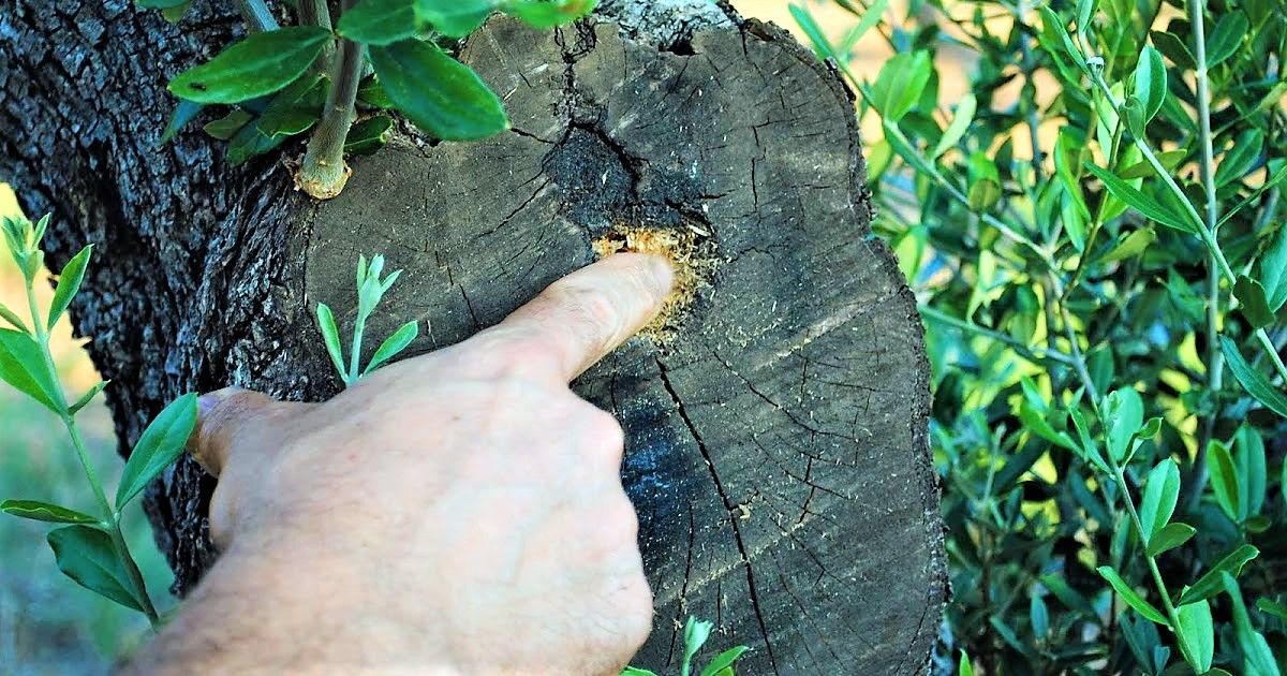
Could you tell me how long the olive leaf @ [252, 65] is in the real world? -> 1.8 in.
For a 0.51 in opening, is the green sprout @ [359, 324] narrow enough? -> No.
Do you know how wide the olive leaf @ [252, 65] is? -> 0.6 in.
